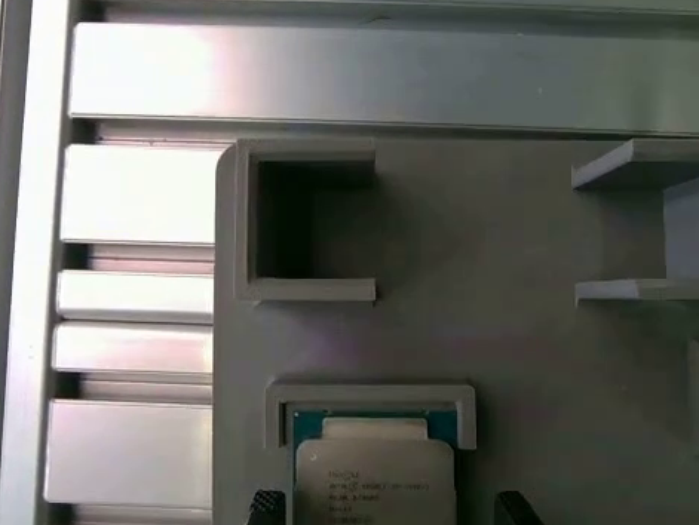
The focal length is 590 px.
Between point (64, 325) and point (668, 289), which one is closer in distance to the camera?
point (668, 289)

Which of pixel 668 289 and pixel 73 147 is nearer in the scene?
pixel 668 289

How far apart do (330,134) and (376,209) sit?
0.03m

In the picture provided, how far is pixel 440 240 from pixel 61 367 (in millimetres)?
123

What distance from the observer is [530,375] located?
173 mm

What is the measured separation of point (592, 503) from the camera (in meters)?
0.17

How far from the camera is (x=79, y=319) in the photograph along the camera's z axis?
186 millimetres

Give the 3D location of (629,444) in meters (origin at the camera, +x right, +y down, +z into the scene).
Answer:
(0.083, 0.054, 0.172)

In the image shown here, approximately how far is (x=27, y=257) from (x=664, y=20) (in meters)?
0.22

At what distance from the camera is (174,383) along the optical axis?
0.599ft

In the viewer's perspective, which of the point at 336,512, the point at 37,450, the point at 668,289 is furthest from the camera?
the point at 37,450

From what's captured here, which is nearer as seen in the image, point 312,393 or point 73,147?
point 312,393

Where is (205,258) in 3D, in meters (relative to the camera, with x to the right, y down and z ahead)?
(-0.045, -0.001, 0.184)

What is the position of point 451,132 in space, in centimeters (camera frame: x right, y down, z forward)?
(3.2, -4.1, 18.4)

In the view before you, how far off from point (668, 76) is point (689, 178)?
45 mm

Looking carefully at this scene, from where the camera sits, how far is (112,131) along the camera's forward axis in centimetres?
18.9

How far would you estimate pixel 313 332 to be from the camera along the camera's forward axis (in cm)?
17.4

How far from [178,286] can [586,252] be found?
0.12 meters

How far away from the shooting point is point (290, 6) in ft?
0.61

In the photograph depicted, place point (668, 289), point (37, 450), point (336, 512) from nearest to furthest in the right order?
point (668, 289), point (336, 512), point (37, 450)

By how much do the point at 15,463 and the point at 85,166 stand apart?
0.09 m

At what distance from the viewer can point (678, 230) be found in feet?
0.54

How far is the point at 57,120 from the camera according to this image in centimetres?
18.6
